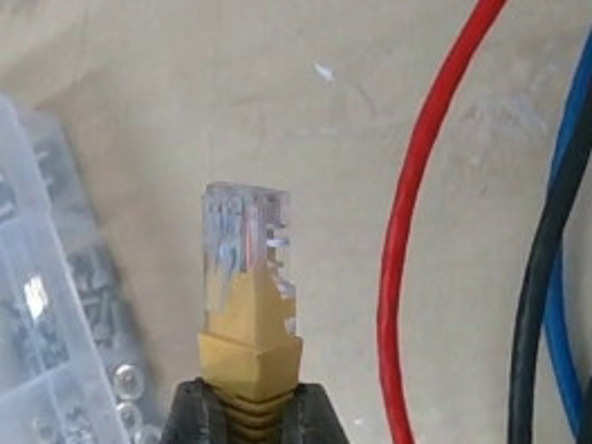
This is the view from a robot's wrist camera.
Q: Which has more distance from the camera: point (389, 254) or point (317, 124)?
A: point (317, 124)
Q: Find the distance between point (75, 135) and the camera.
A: 36.2 cm
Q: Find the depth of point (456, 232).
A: 29.5 cm
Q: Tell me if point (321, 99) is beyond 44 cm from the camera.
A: no
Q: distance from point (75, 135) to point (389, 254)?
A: 15.9 cm
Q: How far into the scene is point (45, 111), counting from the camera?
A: 36.8 cm
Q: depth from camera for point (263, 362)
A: 13.3 cm
